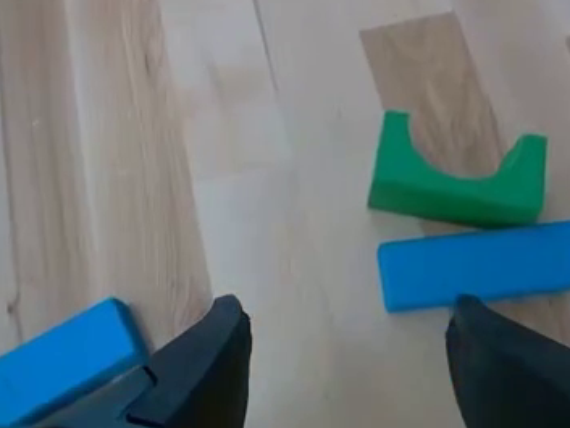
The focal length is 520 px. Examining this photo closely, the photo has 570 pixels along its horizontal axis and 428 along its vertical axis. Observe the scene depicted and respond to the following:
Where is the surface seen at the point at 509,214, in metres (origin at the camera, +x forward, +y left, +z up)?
(0.187, -0.081, 0.000)

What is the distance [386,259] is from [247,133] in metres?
0.082

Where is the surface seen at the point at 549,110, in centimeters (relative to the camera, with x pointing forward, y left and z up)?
(22.5, -11.5, 4.5)

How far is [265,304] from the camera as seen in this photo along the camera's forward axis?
0.203m

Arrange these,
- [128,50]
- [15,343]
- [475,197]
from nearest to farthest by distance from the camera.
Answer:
[475,197]
[15,343]
[128,50]

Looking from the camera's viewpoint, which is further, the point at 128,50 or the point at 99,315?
the point at 128,50

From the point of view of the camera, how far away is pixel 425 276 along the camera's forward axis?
0.188m

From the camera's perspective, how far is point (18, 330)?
0.671ft

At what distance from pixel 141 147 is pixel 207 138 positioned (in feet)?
0.094

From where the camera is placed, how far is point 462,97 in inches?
8.99

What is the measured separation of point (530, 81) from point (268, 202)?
0.419 ft

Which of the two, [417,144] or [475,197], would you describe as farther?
[417,144]

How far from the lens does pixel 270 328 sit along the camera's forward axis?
0.200 metres

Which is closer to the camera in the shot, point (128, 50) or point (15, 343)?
point (15, 343)

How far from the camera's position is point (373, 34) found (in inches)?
9.49

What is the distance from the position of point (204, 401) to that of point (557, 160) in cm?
19.9

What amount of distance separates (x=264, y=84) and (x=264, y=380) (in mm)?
126

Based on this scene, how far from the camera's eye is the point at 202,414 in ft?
0.229

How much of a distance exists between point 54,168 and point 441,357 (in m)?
0.177

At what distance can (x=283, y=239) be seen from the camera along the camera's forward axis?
211mm

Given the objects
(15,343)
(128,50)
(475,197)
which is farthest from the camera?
(128,50)

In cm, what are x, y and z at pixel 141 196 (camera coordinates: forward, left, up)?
(22.1, 6.0, 0.7)

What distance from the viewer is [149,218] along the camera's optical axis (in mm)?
217
